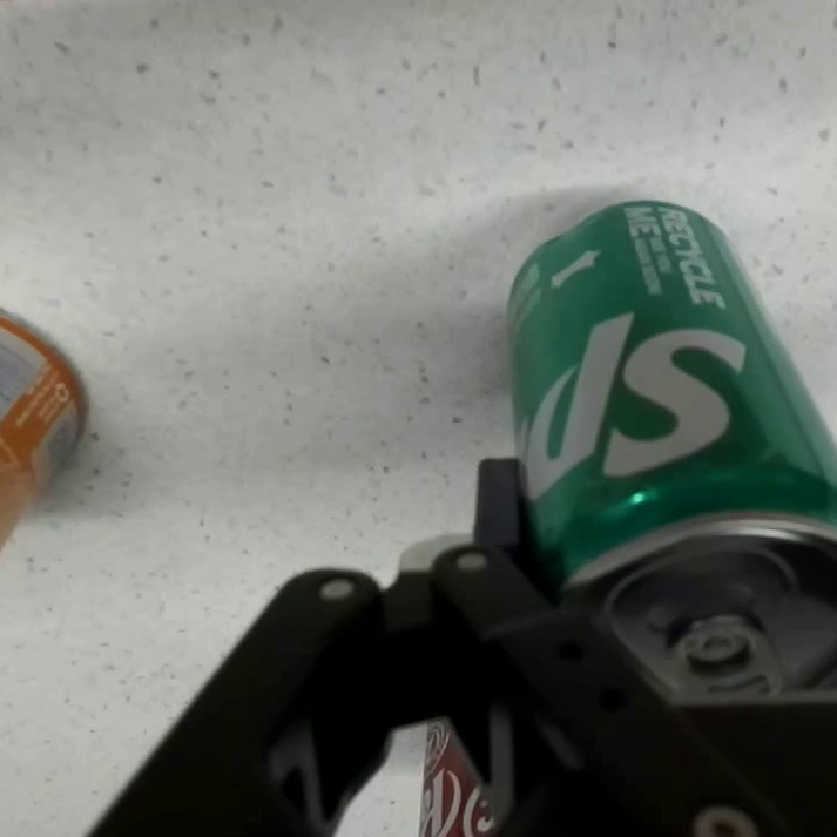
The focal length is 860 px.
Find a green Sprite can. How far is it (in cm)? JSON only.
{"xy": [704, 526], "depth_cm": 12.3}
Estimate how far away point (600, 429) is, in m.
0.140
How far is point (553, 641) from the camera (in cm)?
9.5
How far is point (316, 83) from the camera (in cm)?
20.3
